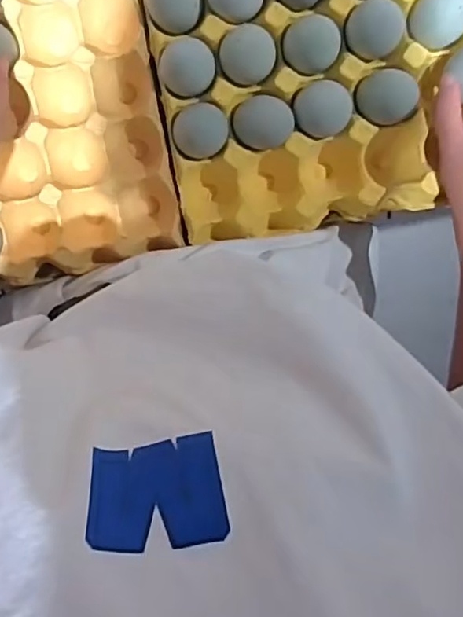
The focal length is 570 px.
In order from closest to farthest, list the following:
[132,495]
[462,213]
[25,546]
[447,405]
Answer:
[25,546] < [132,495] < [447,405] < [462,213]

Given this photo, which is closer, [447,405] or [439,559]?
[439,559]

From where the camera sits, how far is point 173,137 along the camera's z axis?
43.8cm

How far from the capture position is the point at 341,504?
22.3 centimetres

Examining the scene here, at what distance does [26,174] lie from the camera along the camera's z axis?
18.34 inches

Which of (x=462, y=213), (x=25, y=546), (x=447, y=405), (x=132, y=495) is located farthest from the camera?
(x=462, y=213)

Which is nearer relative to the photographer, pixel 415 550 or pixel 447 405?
pixel 415 550

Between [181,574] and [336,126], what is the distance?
1.126 ft

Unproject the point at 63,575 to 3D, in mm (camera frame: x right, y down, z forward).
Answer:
(-57, 88, 195)

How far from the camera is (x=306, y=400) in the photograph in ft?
0.857

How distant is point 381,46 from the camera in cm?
43.7

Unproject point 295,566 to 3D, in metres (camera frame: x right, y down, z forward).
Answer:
(0.020, 0.085, 0.204)

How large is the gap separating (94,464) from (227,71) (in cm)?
31.9

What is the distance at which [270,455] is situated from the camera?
0.239 m

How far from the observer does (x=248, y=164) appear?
449mm

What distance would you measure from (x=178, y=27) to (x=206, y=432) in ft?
1.049

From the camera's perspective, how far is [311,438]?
0.245 meters

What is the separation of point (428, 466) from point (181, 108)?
315 mm

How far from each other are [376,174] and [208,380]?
0.937 feet

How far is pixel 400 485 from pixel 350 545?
32mm

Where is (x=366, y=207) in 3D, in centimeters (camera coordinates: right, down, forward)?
(10.9, -8.6, 47.3)

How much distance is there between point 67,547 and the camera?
203mm
